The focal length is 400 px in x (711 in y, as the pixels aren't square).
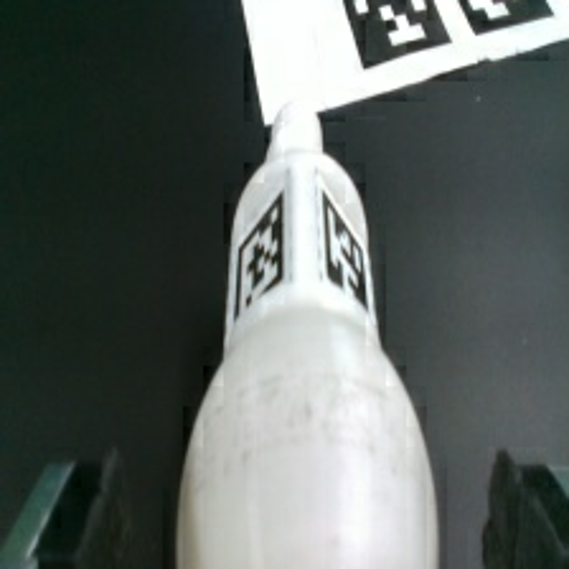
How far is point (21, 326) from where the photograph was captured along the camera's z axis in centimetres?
14.9

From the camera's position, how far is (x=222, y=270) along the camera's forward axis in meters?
0.158

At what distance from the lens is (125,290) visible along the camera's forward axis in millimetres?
154

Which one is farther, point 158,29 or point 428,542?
point 158,29

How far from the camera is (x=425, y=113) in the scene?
7.39 inches

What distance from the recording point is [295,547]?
0.067m

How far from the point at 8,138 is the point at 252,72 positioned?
0.110 meters

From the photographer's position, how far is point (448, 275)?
15.9 centimetres

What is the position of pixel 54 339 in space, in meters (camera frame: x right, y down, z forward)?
(-0.085, 0.012, 0.147)

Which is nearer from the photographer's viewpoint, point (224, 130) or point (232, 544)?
point (232, 544)

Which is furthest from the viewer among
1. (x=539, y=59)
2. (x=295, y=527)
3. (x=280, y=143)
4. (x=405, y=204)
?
(x=539, y=59)

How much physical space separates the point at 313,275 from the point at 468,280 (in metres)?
0.090

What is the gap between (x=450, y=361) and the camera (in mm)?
147

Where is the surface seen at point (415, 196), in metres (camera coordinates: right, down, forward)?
(0.054, -0.020, 0.171)

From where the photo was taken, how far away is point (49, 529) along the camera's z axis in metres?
0.068

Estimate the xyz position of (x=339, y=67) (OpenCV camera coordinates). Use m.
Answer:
(0.025, -0.058, 0.196)

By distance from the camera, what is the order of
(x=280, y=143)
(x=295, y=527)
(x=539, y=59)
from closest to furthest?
1. (x=295, y=527)
2. (x=280, y=143)
3. (x=539, y=59)

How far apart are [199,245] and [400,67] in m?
0.109

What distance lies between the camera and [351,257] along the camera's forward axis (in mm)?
112

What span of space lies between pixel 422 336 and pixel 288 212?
2.77 inches

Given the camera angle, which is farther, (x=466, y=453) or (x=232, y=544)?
(x=466, y=453)

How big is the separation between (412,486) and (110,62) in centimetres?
18.1

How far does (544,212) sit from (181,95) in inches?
6.42
